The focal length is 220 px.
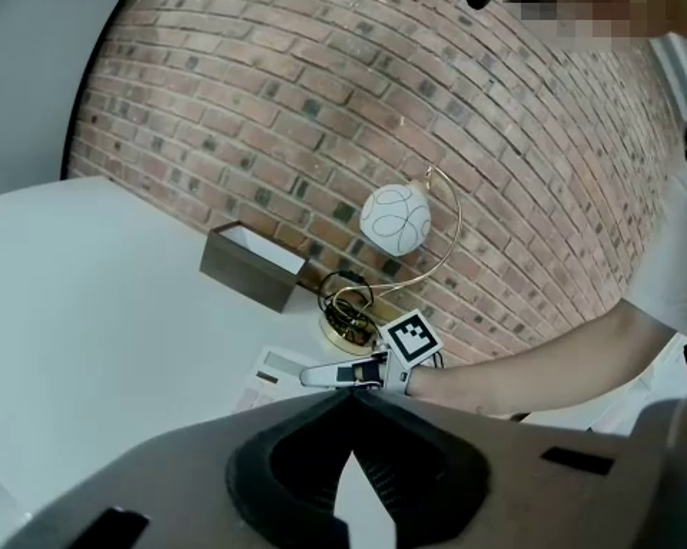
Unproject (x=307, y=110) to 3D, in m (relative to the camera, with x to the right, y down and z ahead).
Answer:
(-0.084, -0.371, 0.423)

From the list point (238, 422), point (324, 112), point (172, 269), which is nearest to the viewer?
point (238, 422)

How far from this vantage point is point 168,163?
18.25 inches

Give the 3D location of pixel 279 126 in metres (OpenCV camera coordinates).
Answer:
(-0.148, -0.342, 0.437)

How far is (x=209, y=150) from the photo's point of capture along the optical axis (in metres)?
0.46

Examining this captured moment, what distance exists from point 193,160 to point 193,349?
18.79 inches

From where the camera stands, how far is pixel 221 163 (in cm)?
46.9

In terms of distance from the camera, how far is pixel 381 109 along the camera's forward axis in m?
0.42

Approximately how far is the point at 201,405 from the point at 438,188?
0.61 meters

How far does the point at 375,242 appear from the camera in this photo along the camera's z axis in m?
0.38

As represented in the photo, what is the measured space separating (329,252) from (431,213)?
274 mm

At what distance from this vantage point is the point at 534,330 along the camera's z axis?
63.6 centimetres

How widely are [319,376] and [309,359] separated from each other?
0.13 meters

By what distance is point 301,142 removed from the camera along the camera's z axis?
1.482 feet

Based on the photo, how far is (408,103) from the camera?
407 millimetres

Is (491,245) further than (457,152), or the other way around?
(491,245)

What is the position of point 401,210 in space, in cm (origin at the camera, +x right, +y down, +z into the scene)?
(9.6, -10.7, 34.5)

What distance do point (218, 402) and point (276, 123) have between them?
21.73 inches

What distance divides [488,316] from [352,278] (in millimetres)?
489

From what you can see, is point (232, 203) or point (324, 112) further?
point (232, 203)

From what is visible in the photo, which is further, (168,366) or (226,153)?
(226,153)

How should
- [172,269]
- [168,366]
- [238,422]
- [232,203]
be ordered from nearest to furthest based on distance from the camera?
[238,422] < [168,366] < [172,269] < [232,203]

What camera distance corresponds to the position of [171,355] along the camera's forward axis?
24.5 cm
